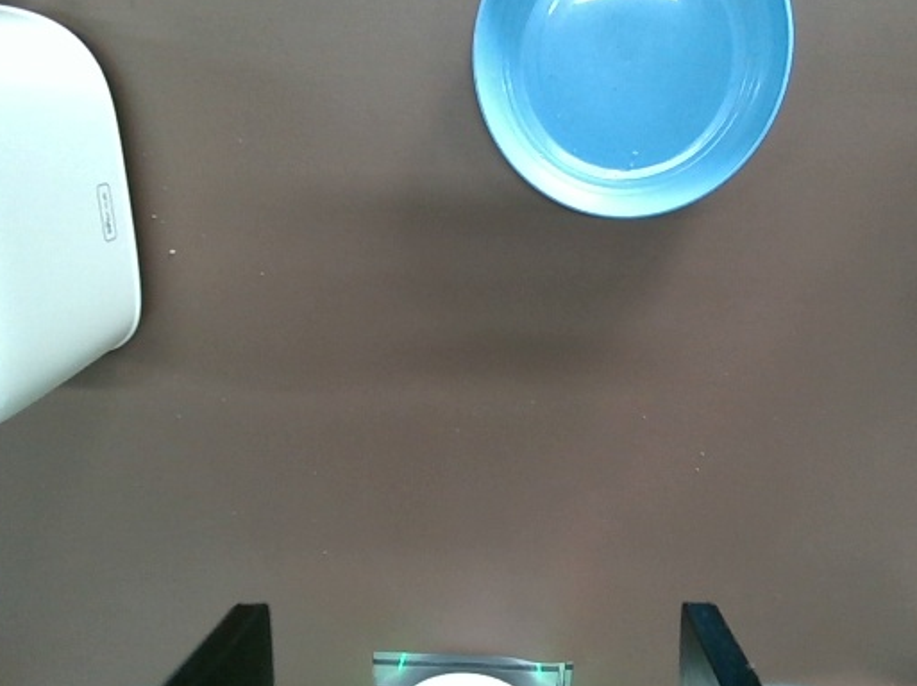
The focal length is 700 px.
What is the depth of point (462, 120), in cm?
46.8
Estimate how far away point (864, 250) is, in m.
0.50
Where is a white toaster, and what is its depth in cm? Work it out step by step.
Position in the image: (42, 267)
Edge pixels: (42, 18), (42, 395)
Apparent size = 395 - 18 = 377 px
Actual size ≈ 22.9 cm
Distance = focal length · actual size / apparent size = 700 · 22.9 / 377 = 42.5 cm
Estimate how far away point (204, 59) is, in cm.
45.2
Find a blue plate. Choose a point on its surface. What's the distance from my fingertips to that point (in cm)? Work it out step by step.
Where the fingertips would meet: at (479, 617), depth ≈ 16.4 cm
Blue plate: at (633, 43), depth ≈ 44.3 cm
Ahead = object depth - fingertip depth = 44.3 - 16.4 = 27.9 cm
Right of the fingertips ≈ 8.1 cm
Down from the fingertips ≈ -26.3 cm
Distance = √(ahead² + right² + down²) = √(27.9² + 8.1² + (-26.3)²) = 39.2 cm
